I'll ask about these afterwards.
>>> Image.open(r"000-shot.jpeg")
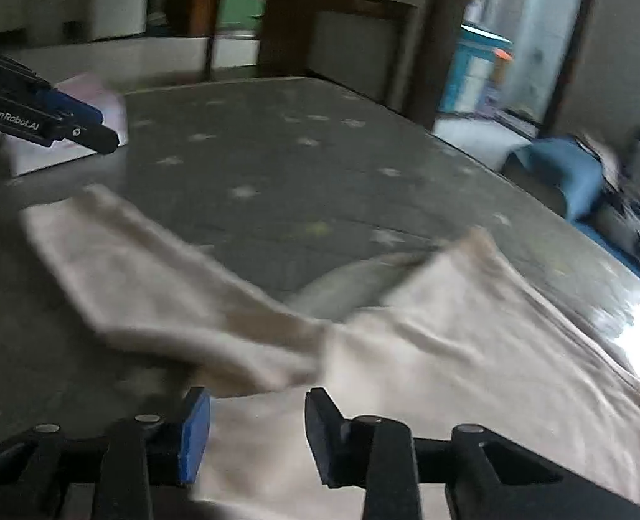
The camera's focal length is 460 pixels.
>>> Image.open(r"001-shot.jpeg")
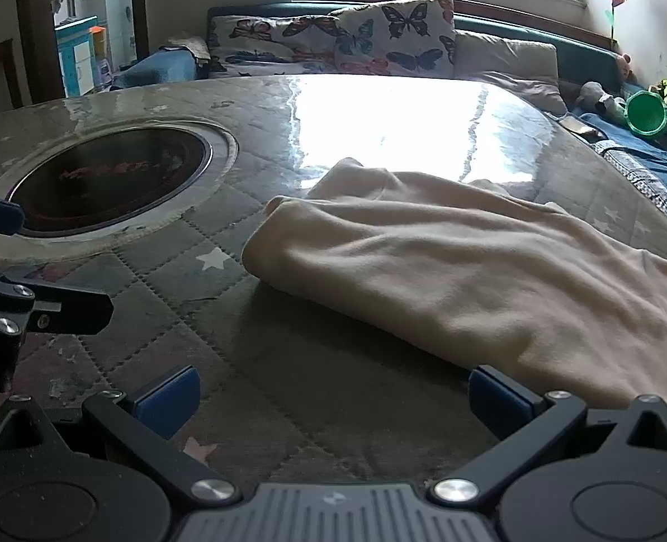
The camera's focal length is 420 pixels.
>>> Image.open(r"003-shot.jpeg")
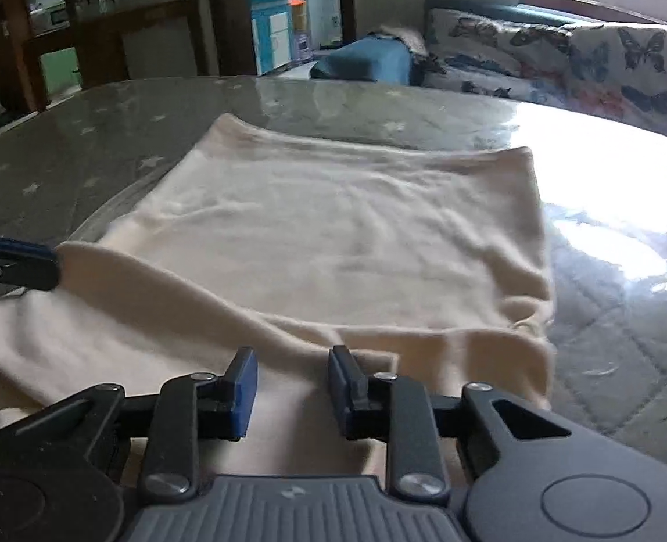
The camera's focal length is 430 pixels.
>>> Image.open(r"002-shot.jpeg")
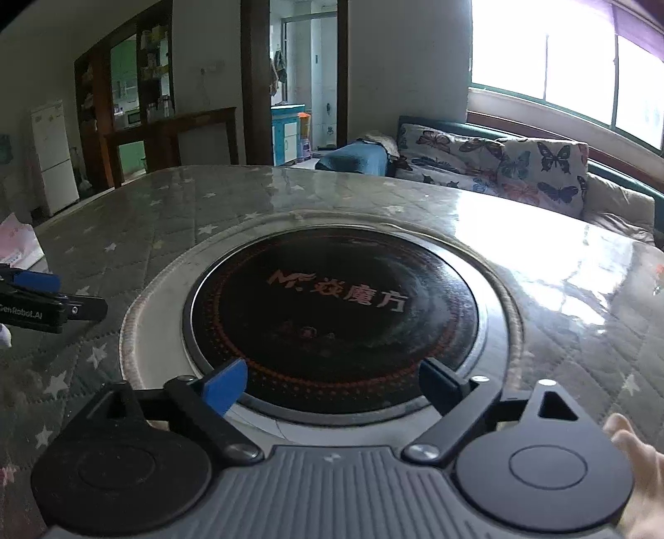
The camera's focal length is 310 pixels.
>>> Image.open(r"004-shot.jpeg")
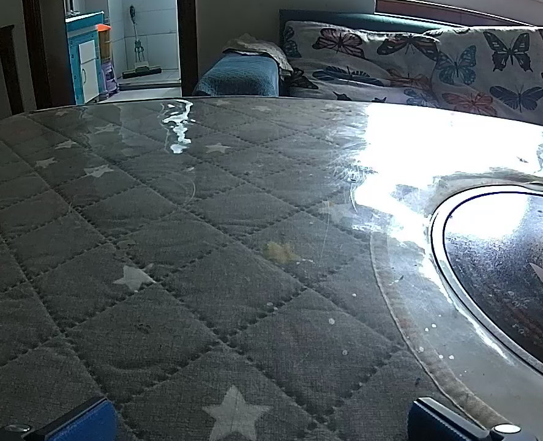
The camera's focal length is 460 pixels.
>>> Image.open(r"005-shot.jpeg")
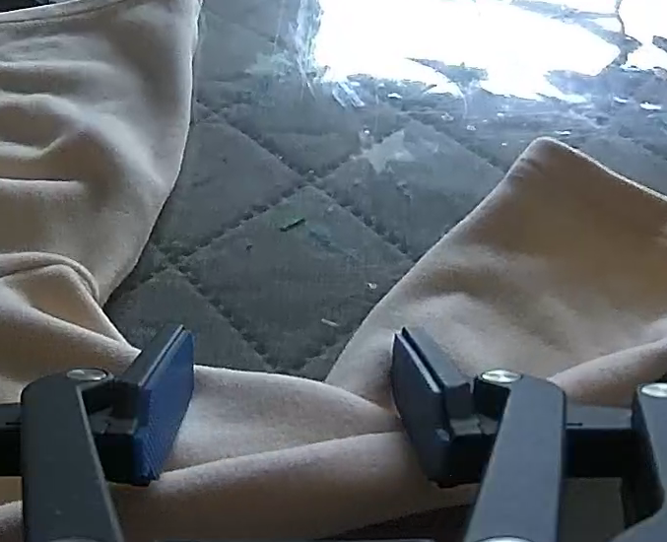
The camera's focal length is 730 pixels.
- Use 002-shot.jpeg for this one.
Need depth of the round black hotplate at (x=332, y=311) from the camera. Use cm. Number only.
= 22.5
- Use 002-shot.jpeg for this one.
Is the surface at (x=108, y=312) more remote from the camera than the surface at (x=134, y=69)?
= no
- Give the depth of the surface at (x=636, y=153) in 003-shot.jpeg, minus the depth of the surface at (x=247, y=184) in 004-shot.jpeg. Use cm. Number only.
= 5.1
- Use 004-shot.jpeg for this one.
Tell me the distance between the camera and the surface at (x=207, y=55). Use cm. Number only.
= 196.3
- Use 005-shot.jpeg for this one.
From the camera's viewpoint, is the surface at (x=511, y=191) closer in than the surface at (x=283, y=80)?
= yes
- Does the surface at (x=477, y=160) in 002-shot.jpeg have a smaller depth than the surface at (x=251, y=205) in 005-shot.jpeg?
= no
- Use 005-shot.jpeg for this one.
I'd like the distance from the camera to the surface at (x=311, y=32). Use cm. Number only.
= 31.1
